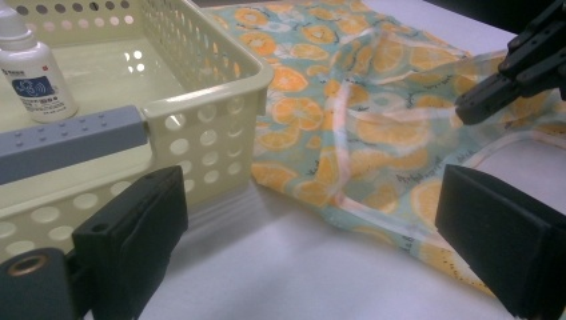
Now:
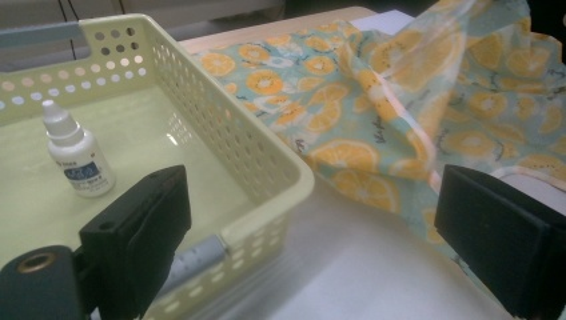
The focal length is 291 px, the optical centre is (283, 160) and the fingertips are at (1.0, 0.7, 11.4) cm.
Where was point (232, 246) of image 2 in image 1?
[154, 120]
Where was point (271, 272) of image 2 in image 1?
[229, 209]
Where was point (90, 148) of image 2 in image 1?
[43, 60]
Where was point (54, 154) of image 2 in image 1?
[0, 59]
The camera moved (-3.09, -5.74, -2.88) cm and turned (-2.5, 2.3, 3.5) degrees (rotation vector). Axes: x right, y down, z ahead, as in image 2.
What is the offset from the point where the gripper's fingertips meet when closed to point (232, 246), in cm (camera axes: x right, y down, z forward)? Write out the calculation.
In image 1: (154, 120)
Lens distortion: small
With the camera's turn undone = (154, 120) rotated by (2.5, -2.3, -3.5) degrees = (136, 115)
Shift in y = 115 - 246 = -131 px
Pixels from centre = 115 - 160 = -45 px
Depth = (focal length * move down - pixels from centre * move ahead) / shift = (291 * (-5.74) - (-45) * (-2.88)) / (-131) = (-1670.34 - 129.6) / (-131) = -1799.94 / (-131) = 13.7 cm
Right of the camera = (x - centre x) * depth / focal length = (232 - 283) * 13.7 / 291 = -2.4 cm
Down from the camera = (y - centre y) * depth / focal length = (246 - 160) * 13.7 / 291 = 4.0 cm
Offset = (right, down, depth) - fingertips = (-2.4, 4.0, 13.7) - (1.0, 0.7, 11.4) = (-3.4, 3.3, 2.3) cm
Between the fingers? no
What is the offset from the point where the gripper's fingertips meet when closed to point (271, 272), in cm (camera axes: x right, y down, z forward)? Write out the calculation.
In image 1: (229, 209)
Lens distortion: small
With the camera's turn undone = (229, 209) rotated by (2.5, -2.3, -3.5) degrees = (220, 200)
Shift in y = 200 - 272 = -72 px
Pixels from centre = 200 - 160 = 40 px
Depth = (focal length * move down - pixels from centre * move ahead) / shift = (291 * (-5.74) - 40 * (-2.88)) / (-72) = (-1670.34 - (-115.2)) / (-72) = -1555.14 / (-72) = 21.6 cm
Right of the camera = (x - centre x) * depth / focal length = (271 - 283) * 21.6 / 291 = -0.9 cm
Down from the camera = (y - centre y) * depth / focal length = (272 - 160) * 21.6 / 291 = 8.3 cm
Offset = (right, down, depth) - fingertips = (-0.9, 8.3, 21.6) - (1.0, 0.7, 11.4) = (-1.9, 7.6, 10.2) cm
Between the fingers? no
